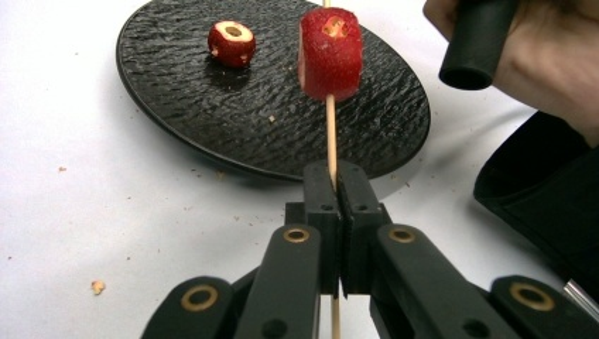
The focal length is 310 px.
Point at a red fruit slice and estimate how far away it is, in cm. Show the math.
Pixel: (232, 40)
Edge pixels: (208, 44), (254, 44)
Span in the image = 254 - 208 = 46 px
Real span ≈ 3.0 cm
Depth = focal length · real span / span in the image = 310 · 3.0 / 46 = 20.2 cm
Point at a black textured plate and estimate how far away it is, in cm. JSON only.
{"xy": [242, 113], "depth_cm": 18.1}
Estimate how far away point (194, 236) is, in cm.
13.8
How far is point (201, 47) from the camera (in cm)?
21.0
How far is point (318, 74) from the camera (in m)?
0.100
